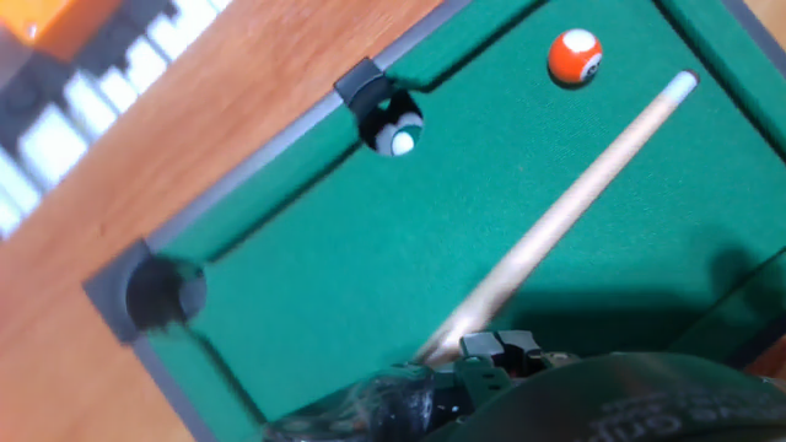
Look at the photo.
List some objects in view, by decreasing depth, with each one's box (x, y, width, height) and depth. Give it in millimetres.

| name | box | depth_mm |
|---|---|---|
| black and white keyboard | [0, 0, 231, 239] | 368 |
| miniature pool table | [85, 0, 701, 441] | 293 |
| orange billiard ball | [548, 28, 54, 57] | 284 |

